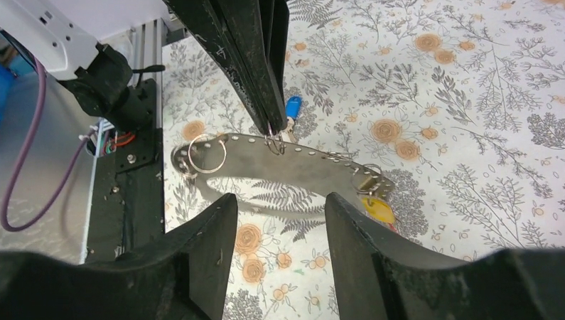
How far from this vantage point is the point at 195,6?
0.444 ft

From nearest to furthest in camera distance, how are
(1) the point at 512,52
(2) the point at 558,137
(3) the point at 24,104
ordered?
(2) the point at 558,137, (1) the point at 512,52, (3) the point at 24,104

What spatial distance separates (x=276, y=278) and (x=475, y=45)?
1.466ft

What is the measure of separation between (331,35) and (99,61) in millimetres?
375

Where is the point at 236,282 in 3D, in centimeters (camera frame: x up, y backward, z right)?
(-14.8, -37.0, -5.6)

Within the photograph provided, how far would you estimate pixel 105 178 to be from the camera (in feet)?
1.64

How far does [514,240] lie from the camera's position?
1.059ft

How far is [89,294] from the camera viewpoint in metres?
0.04

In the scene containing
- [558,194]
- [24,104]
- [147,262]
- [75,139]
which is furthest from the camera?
[24,104]

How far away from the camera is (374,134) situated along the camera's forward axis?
1.400 ft

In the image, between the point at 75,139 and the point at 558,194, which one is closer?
the point at 558,194

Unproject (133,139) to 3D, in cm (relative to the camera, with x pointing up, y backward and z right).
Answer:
(3.4, -52.1, -25.4)

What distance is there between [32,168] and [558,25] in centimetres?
89.4

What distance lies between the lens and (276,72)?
178 mm

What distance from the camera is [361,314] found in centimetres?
8.4

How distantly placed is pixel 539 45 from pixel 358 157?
31.2 cm

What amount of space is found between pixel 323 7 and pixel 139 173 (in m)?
0.45

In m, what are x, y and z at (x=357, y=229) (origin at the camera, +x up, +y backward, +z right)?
(-0.022, -0.096, 0.023)

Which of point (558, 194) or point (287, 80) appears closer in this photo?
point (558, 194)

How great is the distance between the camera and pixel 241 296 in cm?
36.0

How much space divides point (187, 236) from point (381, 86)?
436 millimetres

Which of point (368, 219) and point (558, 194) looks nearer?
point (368, 219)

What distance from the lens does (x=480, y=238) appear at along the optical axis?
331 mm
